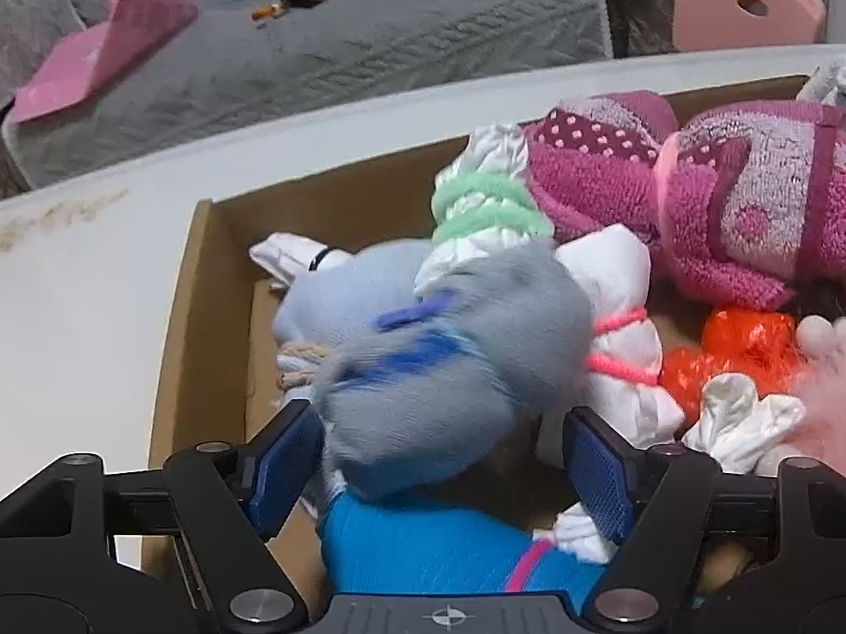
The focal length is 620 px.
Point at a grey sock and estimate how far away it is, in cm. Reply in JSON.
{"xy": [415, 399], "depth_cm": 12.2}
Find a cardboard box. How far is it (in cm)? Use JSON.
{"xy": [217, 389], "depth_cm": 19.7}
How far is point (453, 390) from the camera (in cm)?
12.3
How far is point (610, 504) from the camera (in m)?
0.103
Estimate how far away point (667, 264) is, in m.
0.185
